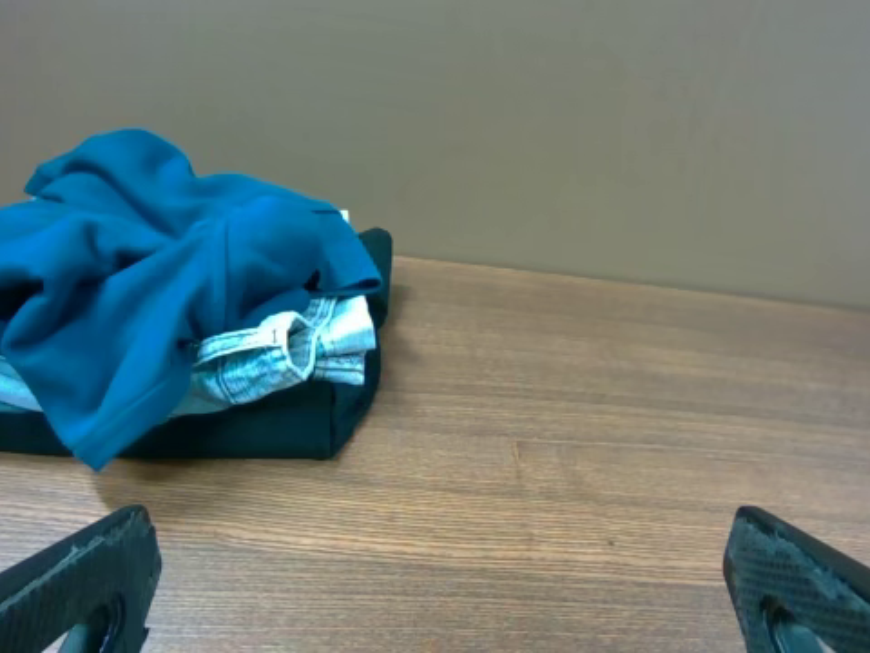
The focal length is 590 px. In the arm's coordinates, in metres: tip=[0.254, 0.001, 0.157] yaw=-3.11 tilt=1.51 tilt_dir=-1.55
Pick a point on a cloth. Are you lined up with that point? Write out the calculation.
Cloth: pixel (298, 425)
Going straight down, the gripper lands: below the image
Gap right in the image ≈ -0.064 m
Gap up in the image ≈ 0.199 m
Image right, in the arm's axes = (cos(yaw), sin(yaw)) = (cos(-3.11), sin(-3.11)) = (-1.000, -0.032)
Image up, in the arm's axes = (-sin(yaw), cos(yaw)) = (0.032, -1.000)
Move = gap right × image right + gap up × image up = -0.064 × (-1.000, -0.032) + 0.199 × (0.032, -1.000) = (0.070, -0.197) m
Goal = tip + move = (0.254, 0.001) + (0.070, -0.197) = (0.324, -0.196) m
Distance to move = √(0.070² + (-0.197)²) = 0.209 m
Lined up (within 0.02 m)? 0.209 ≥ 0.02, so no
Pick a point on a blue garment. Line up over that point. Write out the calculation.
Blue garment: pixel (80, 280)
Going straight down, the gripper lands: below the image
Gap right in the image ≈ -0.170 m
Gap up in the image ≈ 0.194 m
Image right, in the arm's axes = (cos(yaw), sin(yaw)) = (cos(-3.11), sin(-3.11)) = (-1.000, -0.032)
Image up, in the arm's axes = (-sin(yaw), cos(yaw)) = (0.032, -1.000)
Move = gap right × image right + gap up × image up = -0.170 × (-1.000, -0.032) + 0.194 × (0.032, -1.000) = (0.176, -0.189) m
Goal = tip + move = (0.254, 0.001) + (0.176, -0.189) = (0.430, -0.188) m
Distance to move = √(0.176² + (-0.189)²) = 0.258 m
Lined up to begin with (within 0.02 m)? 0.258 ≥ 0.02, so no
